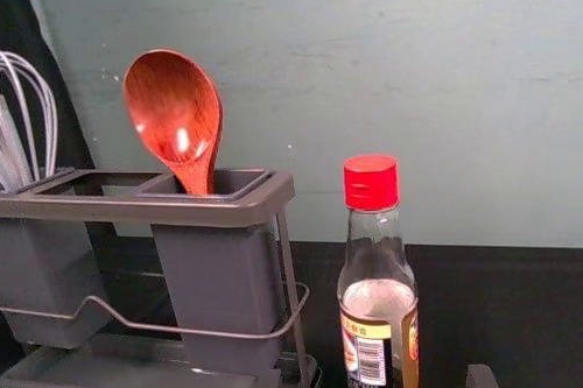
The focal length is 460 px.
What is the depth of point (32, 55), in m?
0.809
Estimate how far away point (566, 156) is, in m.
0.738
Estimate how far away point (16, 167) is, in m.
0.298
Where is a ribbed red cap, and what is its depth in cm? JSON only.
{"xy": [370, 182], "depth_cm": 23.2}
